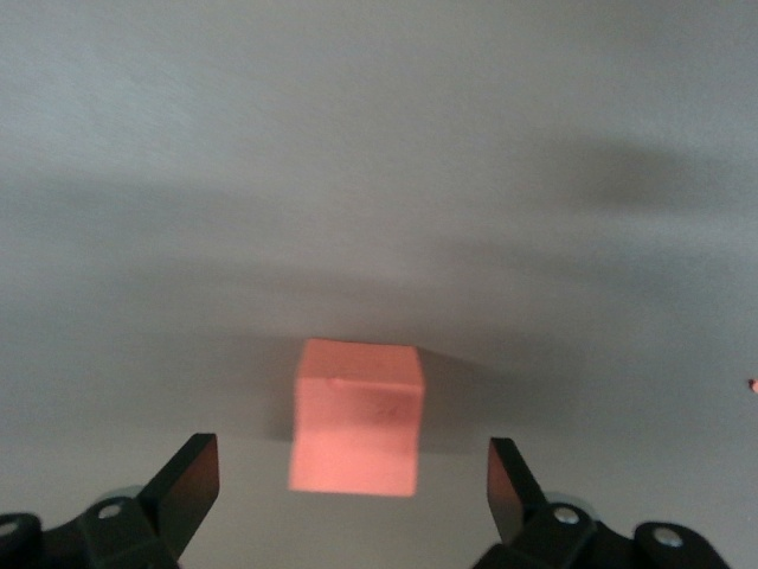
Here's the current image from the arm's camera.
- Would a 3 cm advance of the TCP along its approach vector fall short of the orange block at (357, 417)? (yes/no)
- yes
